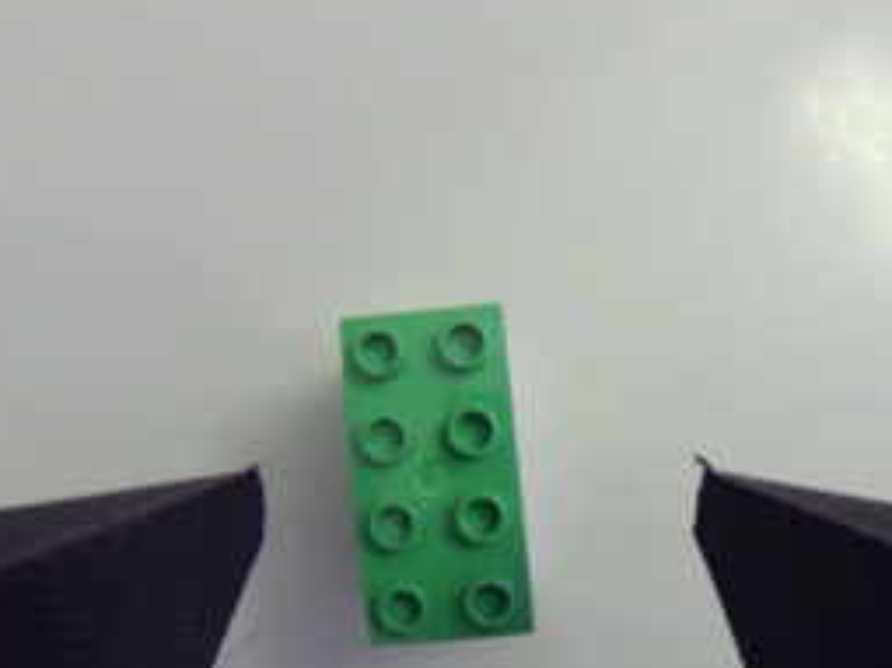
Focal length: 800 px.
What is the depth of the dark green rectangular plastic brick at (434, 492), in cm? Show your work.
Real size: about 6.2 cm
Endpoints: (417, 311), (449, 638)
Apparent size = sqrt((449 - 417)^2 + (638 - 311)^2) = 329 px
Distance from the camera = focal length * real size / apparent size = 800 * 6.2 / 329 = 15.1 cm
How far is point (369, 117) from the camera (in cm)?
21.6
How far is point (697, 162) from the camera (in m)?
0.210
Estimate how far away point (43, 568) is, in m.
0.062
